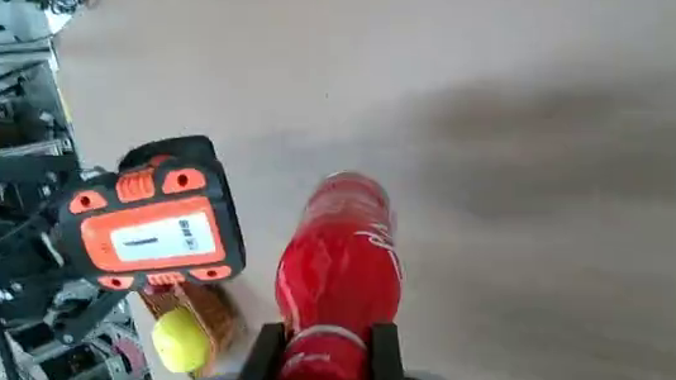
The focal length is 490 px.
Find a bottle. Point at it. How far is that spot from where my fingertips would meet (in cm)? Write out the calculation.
Where the fingertips would meet: at (331, 343), depth ≈ 15.6 cm
Bottle: at (336, 271), depth ≈ 16.9 cm
Forward = object depth − fingertip depth = 16.9 − 15.6 = 1.3 cm
Right of the fingertips ≈ 0.1 cm
Down from the fingertips ≈ -2.0 cm
Straight-line distance = √(forward² + right² + down²) = √(1.3² + 0.1² + (-2.0)²) = 2.4 cm
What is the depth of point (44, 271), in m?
0.299
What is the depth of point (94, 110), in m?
1.081
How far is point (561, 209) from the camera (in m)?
0.393
